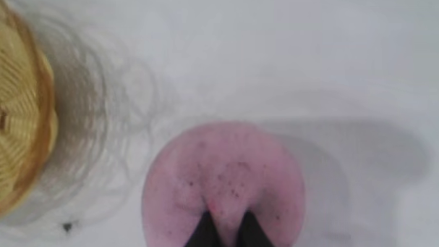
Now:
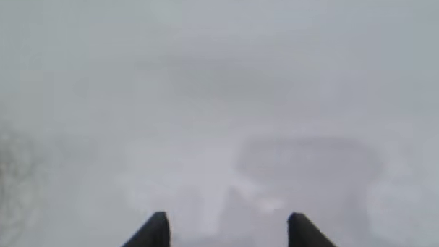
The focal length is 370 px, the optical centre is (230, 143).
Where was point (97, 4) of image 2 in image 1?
out of view
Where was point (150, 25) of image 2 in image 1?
out of view
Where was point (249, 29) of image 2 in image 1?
out of view
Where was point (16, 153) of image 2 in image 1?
[117, 92]
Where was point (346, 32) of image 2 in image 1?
out of view
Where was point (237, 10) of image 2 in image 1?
out of view
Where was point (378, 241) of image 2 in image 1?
out of view
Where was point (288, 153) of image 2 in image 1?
out of view
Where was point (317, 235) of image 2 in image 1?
on the gripper
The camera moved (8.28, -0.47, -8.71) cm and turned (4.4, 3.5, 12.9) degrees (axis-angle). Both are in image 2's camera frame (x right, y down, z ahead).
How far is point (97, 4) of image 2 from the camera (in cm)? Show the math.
In image 1: out of view, so can't triangulate
Depth ~ 26.2 cm
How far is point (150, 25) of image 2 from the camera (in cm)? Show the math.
In image 1: out of view, so can't triangulate
Depth ~ 25.1 cm
